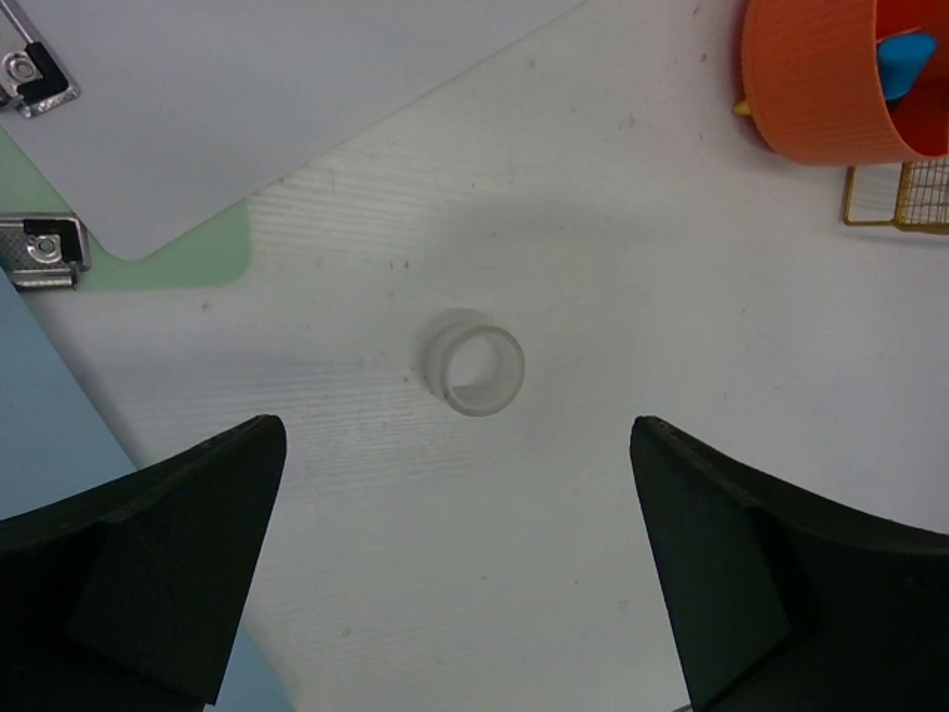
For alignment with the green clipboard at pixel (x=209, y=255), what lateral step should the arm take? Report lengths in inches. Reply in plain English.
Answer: It comes to 4.3 inches to the left.
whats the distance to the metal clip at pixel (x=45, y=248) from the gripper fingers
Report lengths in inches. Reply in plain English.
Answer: roughly 7.1 inches
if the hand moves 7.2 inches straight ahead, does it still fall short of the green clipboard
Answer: no
